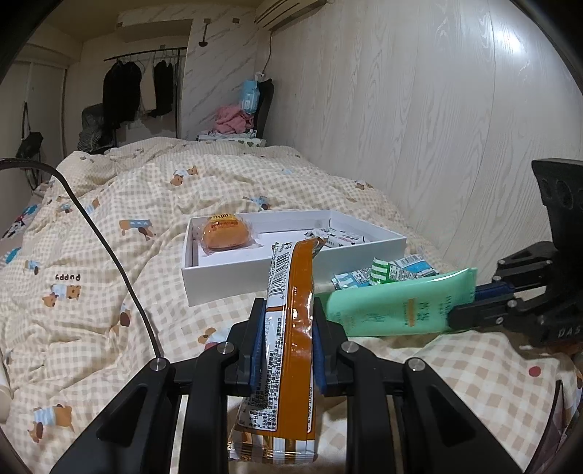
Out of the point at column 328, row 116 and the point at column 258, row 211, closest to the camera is the point at column 258, row 211.
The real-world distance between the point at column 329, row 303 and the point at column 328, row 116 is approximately 106.0 centimeters.
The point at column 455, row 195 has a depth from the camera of 50.8 centimeters.
